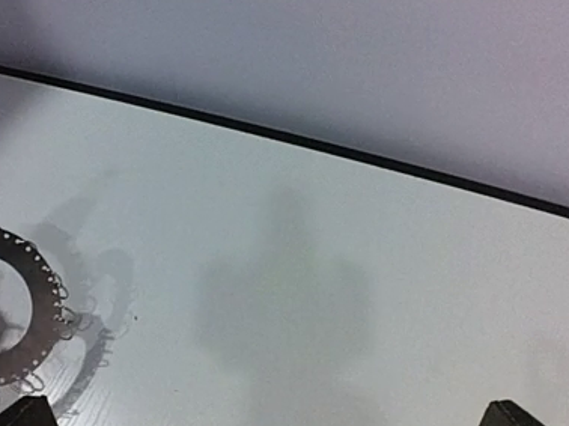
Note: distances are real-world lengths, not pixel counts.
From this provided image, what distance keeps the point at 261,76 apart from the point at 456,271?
12.95 inches

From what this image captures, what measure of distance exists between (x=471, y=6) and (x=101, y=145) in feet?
1.57

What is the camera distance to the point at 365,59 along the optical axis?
1.819ft

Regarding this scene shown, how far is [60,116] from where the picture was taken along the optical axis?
2.220 feet

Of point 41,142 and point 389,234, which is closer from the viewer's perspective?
point 389,234

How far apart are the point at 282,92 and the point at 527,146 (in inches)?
12.12

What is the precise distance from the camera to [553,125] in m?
0.53

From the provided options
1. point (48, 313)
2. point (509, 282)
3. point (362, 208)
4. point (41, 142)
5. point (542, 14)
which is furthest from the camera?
point (41, 142)

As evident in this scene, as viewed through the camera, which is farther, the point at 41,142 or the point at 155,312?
the point at 41,142

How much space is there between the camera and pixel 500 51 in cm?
48.9

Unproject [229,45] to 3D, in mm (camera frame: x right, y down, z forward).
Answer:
(-67, -203, 602)

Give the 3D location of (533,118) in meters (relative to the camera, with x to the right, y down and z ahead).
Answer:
(0.283, -0.103, 0.530)

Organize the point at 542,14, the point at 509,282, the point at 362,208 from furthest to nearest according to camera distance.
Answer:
the point at 362,208 > the point at 509,282 > the point at 542,14

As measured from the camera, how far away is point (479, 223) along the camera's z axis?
0.57 m

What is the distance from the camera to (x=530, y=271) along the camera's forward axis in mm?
529

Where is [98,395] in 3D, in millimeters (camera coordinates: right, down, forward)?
(-166, 167, 427)

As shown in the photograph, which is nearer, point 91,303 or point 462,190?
point 91,303

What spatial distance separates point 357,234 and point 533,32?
0.28m

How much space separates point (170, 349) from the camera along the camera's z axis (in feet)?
1.52

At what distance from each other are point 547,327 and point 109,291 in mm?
452

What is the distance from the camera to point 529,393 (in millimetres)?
435

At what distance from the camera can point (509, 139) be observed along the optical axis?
1.848 feet

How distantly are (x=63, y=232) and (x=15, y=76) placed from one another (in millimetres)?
380
